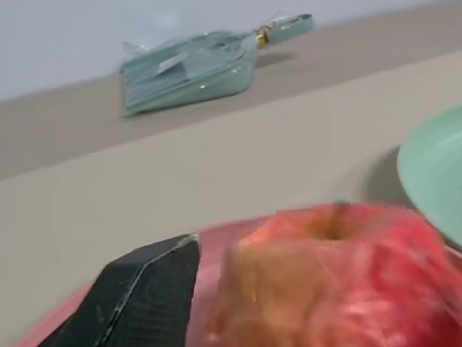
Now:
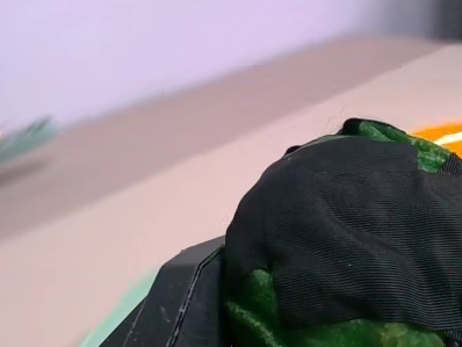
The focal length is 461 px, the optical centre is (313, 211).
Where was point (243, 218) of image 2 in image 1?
on the gripper
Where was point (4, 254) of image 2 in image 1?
[293, 104]
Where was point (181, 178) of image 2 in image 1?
[420, 71]
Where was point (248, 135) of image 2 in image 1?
out of view
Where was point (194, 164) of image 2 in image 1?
[427, 63]
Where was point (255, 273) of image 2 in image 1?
moved
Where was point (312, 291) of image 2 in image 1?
moved
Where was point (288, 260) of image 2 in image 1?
moved
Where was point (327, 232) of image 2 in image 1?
moved
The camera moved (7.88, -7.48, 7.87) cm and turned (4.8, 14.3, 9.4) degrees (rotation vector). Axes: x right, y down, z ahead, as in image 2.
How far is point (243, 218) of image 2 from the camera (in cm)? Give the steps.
Match in image 1: it moves with the camera, so can't triangulate
Depth by eye: about 8.2 cm
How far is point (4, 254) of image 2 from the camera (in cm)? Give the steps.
Match in image 1: (293, 104)
Lens distortion: too large to triangulate
Depth by eye: about 29.7 cm
